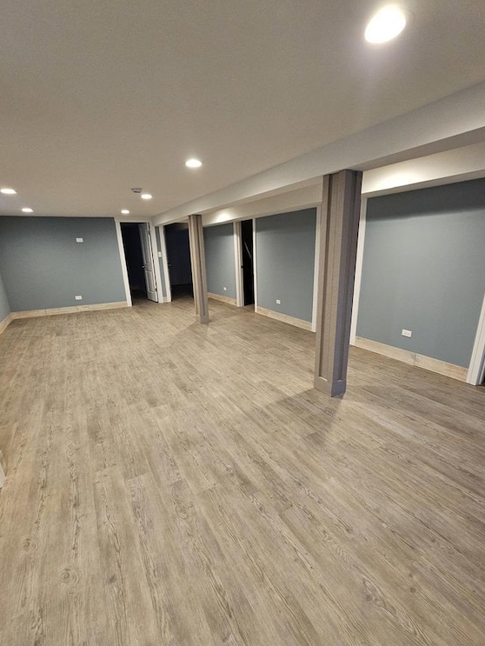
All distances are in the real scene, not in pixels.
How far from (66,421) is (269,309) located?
4.64 m

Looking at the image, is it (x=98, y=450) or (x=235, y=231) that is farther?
(x=235, y=231)

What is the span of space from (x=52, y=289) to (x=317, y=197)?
6763 millimetres

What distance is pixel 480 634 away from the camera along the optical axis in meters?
1.11

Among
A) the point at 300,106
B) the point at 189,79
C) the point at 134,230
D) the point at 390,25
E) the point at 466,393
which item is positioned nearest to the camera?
the point at 390,25

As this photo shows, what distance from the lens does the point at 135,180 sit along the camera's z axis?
3.82 metres

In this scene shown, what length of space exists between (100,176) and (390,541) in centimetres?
438

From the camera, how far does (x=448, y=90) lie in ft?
5.74

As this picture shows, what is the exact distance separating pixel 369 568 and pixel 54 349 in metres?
5.31

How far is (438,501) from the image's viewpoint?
5.81 feet

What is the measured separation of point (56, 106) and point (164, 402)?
2.53 meters

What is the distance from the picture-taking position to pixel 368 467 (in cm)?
208

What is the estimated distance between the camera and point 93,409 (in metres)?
3.02

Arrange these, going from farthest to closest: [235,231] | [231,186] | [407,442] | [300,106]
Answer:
[235,231] > [231,186] > [407,442] > [300,106]

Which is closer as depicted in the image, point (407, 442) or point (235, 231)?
point (407, 442)

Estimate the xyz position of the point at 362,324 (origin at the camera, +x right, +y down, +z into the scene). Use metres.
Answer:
(1.91, 0.05, 4.56)

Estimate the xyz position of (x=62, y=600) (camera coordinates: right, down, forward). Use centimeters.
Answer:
(-86, 132, 129)

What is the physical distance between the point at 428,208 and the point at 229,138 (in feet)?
8.50

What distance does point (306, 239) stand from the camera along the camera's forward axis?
17.4 feet

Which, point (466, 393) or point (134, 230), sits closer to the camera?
point (466, 393)

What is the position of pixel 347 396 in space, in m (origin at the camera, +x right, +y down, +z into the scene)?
(1.16, 0.82, 3.12)

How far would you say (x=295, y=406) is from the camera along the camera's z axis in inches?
116

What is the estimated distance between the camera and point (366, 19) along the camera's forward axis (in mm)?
1237
